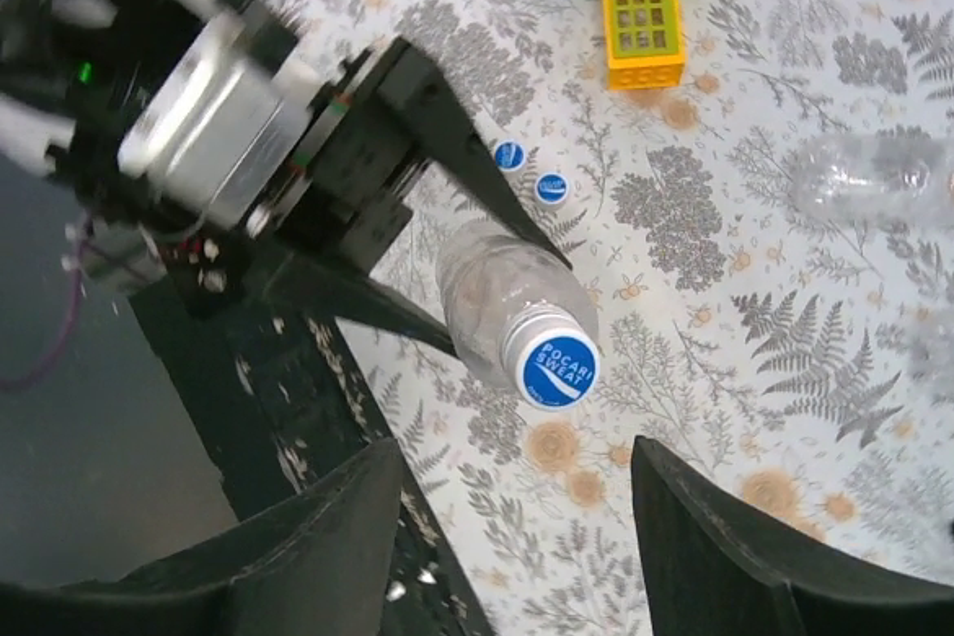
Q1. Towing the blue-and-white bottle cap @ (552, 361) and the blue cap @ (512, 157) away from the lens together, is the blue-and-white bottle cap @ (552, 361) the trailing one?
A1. Yes

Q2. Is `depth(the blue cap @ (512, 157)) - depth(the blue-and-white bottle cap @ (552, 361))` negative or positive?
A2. Positive

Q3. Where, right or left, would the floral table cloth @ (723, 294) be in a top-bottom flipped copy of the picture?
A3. Right

